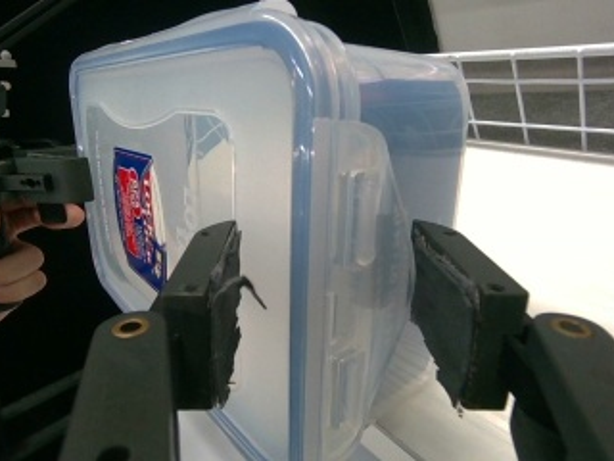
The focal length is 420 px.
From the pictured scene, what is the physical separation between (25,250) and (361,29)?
4.162 feet

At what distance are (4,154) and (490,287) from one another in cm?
29.9

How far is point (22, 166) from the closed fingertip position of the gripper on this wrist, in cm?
18.9

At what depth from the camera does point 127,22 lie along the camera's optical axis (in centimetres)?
102.2

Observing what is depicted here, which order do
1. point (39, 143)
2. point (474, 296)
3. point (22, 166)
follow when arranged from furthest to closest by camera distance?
point (39, 143) > point (22, 166) > point (474, 296)

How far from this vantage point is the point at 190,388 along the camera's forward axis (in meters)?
0.073

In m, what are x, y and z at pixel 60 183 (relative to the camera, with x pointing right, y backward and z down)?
(-0.127, -0.209, -0.024)

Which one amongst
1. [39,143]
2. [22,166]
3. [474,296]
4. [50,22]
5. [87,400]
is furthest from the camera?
[50,22]

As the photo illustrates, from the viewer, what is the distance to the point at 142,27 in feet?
3.439

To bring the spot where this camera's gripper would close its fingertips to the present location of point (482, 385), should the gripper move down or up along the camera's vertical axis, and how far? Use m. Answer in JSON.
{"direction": "down", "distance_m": 0.021}

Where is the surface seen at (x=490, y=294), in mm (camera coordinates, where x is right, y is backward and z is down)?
(31, -72, 11)

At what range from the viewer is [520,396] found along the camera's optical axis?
69mm

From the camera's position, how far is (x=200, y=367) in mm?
71

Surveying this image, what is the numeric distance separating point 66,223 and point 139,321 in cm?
25.4

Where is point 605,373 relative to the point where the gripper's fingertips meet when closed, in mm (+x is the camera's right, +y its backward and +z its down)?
(37, 54, 13)

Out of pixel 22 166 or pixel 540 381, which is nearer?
pixel 540 381

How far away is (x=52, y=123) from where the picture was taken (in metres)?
0.988

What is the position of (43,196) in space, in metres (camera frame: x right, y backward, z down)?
(-0.141, -0.216, -0.018)

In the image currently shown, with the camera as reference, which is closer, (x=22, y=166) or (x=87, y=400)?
(x=87, y=400)

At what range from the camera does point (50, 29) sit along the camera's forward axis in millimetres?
929

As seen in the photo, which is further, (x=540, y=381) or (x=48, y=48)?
(x=48, y=48)

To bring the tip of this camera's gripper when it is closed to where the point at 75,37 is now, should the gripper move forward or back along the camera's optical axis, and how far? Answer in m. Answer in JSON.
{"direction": "forward", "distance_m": 0.851}

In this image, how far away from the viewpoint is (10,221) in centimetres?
27.2

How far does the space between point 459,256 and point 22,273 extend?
0.296 metres

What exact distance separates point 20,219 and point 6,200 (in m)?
0.068

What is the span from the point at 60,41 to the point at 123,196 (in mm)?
970

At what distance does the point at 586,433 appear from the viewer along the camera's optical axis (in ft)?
0.166
